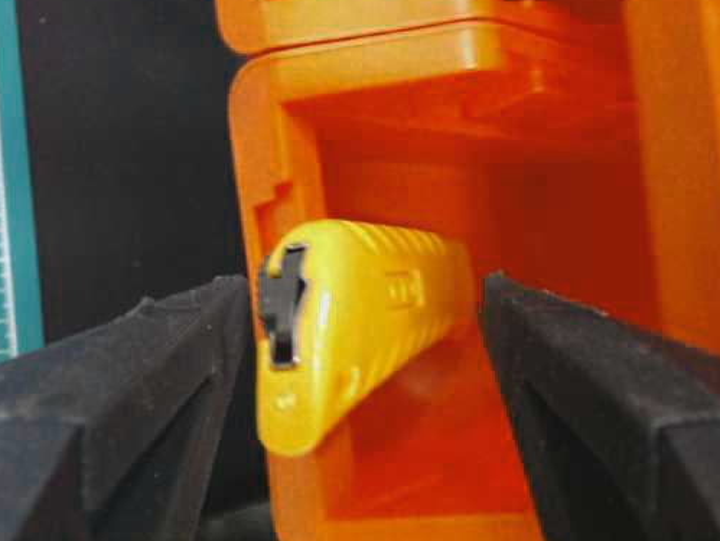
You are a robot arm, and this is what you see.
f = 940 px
(1) Work out which of the spot at pixel column 85, row 243 and the cutter located at column 348, row 328 is closer to the camera.
Solution: the cutter located at column 348, row 328
(2) Along the viewing direction, how far away is the bin located at column 390, row 67?
Solution: 186 mm
(3) closer to camera: the spot at pixel column 589, row 146 or the spot at pixel column 622, row 336?
Solution: the spot at pixel column 622, row 336
